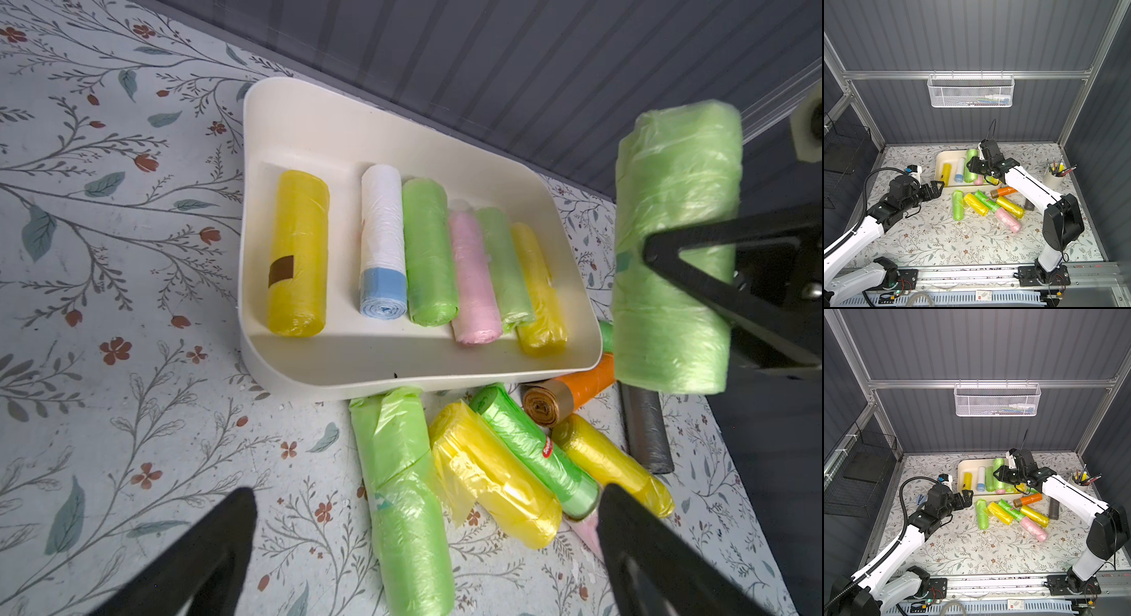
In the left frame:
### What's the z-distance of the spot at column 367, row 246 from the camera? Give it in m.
Roughly 0.321 m.

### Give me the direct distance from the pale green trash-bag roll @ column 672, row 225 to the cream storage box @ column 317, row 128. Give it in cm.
Roughly 31.2 cm.

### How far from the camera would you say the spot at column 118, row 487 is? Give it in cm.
Roughly 21.1 cm.

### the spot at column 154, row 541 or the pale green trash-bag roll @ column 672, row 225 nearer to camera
The pale green trash-bag roll @ column 672, row 225.

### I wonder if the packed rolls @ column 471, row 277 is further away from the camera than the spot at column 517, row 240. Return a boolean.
False

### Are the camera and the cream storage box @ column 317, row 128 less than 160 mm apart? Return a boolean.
False

